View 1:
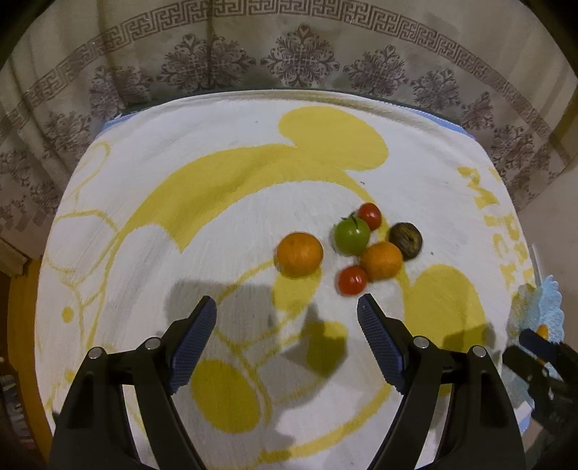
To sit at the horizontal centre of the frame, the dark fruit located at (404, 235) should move left.
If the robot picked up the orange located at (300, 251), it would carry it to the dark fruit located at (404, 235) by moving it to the right in the frame.
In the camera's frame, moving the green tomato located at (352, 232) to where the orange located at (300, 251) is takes 47 mm to the left, 16 mm down and 12 mm back.
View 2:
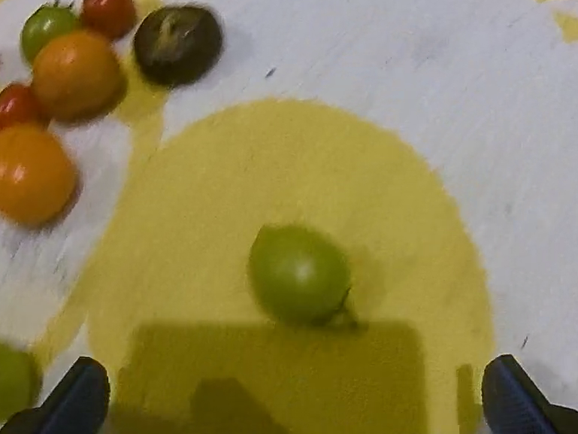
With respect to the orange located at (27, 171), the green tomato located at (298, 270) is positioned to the right in the frame.
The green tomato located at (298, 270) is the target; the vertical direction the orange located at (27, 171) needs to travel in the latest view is down.
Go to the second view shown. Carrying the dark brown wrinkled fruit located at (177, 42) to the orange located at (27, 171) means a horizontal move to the left in the frame.
